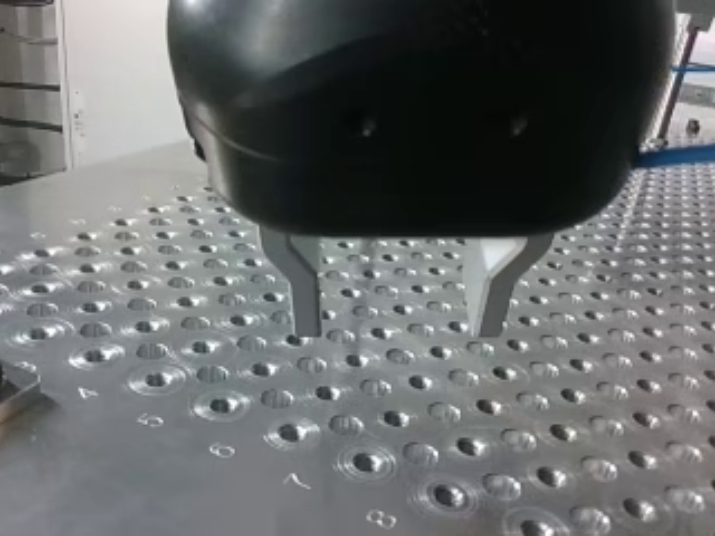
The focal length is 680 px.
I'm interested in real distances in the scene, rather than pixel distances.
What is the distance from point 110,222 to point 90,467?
0.480 ft

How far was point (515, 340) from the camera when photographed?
0.736ft

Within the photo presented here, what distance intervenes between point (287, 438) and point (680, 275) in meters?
0.210

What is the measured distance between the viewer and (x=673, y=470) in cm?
17.2

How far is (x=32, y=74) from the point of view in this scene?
188.4cm

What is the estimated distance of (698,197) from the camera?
0.425 m

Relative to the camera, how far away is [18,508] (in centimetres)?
13.2

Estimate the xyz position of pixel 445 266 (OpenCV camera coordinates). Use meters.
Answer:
(0.036, 0.000, 0.274)

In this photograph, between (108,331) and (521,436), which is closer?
(521,436)

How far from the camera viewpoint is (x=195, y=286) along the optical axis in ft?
0.752

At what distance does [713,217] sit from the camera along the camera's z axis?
38.7 cm

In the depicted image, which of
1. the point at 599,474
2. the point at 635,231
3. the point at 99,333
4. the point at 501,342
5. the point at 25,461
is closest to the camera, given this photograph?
the point at 25,461

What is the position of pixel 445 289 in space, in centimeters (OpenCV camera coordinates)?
(3.3, 0.8, 25.3)

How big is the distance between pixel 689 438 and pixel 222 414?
125 millimetres

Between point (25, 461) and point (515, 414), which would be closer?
point (25, 461)

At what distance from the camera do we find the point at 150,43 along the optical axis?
1.458 metres

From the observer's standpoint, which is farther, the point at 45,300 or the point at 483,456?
the point at 45,300

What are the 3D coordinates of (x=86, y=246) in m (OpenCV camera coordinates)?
(-0.099, -0.008, 0.246)

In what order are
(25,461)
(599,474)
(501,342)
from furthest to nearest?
(501,342) → (599,474) → (25,461)

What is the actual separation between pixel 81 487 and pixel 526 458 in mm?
103

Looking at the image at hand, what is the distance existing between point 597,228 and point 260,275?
0.186 metres

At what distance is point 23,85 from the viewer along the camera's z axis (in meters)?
1.869

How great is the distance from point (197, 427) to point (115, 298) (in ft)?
0.233
